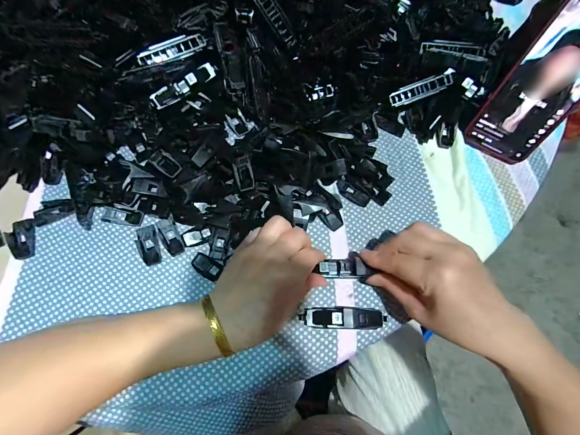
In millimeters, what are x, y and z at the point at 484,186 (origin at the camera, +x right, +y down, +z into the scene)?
(227, -36, 340)

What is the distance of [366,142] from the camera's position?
346 mm

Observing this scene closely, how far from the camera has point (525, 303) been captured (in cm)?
122.8

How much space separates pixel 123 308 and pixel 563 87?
49.1cm

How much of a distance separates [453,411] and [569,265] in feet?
2.434

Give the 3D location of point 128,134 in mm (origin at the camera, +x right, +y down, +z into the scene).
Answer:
(-179, -93, 325)

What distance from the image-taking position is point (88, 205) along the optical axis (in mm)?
307

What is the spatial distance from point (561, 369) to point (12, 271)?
1.644 feet

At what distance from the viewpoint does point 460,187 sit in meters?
0.338

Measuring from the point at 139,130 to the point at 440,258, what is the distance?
1.077 ft

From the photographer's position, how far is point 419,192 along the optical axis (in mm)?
333

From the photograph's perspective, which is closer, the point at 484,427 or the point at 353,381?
the point at 353,381

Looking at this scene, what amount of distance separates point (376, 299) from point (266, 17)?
1.028ft

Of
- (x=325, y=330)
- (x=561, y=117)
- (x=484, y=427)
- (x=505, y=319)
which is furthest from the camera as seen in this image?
(x=484, y=427)

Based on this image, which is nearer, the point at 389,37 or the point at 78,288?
the point at 78,288

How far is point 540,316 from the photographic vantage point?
48.65 inches

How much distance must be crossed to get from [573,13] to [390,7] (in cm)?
17.0

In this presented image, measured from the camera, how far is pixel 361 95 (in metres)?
0.347

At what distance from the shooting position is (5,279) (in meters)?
0.281

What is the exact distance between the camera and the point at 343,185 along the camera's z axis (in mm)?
328

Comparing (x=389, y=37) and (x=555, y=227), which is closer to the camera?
(x=389, y=37)

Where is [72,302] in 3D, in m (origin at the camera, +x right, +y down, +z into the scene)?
(-0.209, 0.082, 0.281)

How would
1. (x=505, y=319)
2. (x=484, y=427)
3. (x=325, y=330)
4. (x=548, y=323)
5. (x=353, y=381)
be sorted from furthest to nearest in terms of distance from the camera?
(x=548, y=323)
(x=484, y=427)
(x=353, y=381)
(x=325, y=330)
(x=505, y=319)
